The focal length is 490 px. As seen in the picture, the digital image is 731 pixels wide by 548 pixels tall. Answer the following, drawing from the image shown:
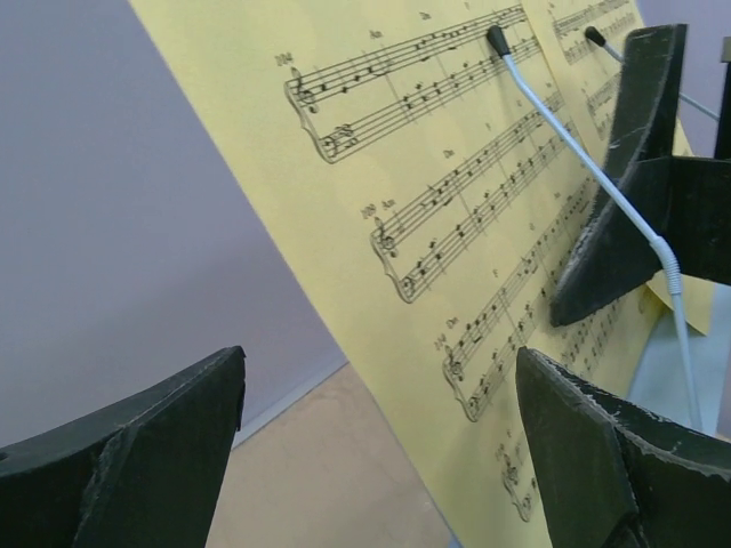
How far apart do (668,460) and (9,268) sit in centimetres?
56.5

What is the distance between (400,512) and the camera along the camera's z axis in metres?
0.65

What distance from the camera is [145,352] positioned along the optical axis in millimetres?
615

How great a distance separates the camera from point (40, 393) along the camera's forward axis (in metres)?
0.55

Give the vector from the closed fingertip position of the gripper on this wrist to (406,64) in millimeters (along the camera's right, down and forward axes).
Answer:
(8, -90, 2)

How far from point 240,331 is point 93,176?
0.945 ft

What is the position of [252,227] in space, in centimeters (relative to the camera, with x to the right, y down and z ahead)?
(-14.6, -6.1, 65.8)

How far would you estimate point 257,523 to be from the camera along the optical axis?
64.8cm

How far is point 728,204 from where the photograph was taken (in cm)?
17.8

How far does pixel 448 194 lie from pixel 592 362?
0.10 meters

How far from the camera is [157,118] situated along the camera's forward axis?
52.1 cm

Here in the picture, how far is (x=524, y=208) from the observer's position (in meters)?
0.18

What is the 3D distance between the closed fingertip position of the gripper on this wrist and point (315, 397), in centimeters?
68.9

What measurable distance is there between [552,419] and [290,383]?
29.74 inches

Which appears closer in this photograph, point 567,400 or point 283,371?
point 567,400

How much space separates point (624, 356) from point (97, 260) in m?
0.51

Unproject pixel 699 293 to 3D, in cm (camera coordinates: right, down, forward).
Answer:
(18.0, 1.1, 24.9)

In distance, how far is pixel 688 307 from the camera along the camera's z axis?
23.9cm

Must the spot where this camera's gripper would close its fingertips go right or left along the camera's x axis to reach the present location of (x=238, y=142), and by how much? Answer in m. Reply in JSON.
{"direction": "left", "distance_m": 0.032}

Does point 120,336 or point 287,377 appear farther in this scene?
point 287,377

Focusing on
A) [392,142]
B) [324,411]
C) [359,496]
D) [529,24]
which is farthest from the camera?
[324,411]

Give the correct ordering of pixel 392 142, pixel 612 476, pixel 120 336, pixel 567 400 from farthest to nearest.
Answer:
pixel 120 336 > pixel 392 142 > pixel 567 400 > pixel 612 476

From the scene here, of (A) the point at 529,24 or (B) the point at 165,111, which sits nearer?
(A) the point at 529,24

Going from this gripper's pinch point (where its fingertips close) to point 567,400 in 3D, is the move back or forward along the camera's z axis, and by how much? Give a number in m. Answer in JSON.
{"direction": "back", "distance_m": 0.049}

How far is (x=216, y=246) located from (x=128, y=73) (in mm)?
215

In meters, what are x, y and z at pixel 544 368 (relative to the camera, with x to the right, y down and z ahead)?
(0.044, 0.023, 0.118)

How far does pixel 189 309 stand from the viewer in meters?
0.64
